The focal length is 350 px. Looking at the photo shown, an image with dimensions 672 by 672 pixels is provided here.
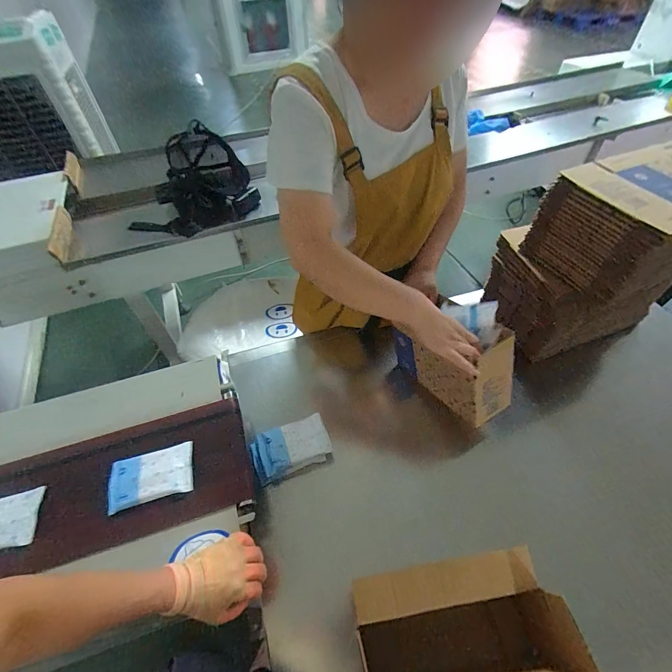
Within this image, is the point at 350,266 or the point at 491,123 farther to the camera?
the point at 491,123

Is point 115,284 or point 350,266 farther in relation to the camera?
point 115,284

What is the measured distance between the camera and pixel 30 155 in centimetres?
146.7

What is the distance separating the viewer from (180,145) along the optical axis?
1.087 metres

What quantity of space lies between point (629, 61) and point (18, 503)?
9.241 ft

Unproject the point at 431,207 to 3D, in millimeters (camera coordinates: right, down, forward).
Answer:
(191, -257, 706)

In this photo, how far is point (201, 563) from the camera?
0.503 m

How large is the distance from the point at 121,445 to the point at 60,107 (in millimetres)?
1715

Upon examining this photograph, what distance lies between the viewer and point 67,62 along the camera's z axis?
168.8 centimetres

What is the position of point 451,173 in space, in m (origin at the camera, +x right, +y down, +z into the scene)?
(0.229, -0.321, 0.697)

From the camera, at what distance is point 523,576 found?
44.5 centimetres

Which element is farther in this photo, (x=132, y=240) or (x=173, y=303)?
(x=173, y=303)

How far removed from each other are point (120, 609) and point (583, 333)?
3.064 feet

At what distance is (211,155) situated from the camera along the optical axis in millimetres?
1114

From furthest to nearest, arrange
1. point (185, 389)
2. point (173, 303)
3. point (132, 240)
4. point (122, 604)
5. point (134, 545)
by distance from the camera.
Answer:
point (173, 303)
point (132, 240)
point (185, 389)
point (134, 545)
point (122, 604)

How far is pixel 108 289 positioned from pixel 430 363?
1051 mm

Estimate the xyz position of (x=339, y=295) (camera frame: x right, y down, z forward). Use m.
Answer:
(0.006, -0.068, 0.590)

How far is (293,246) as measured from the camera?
59.9 centimetres

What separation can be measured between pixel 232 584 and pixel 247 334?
2.465 feet

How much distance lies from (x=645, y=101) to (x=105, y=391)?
2158 millimetres

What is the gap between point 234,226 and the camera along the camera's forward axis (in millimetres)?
1023

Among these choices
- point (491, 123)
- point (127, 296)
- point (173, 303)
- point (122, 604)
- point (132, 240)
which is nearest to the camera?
point (122, 604)

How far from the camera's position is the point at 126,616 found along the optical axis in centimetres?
40.6
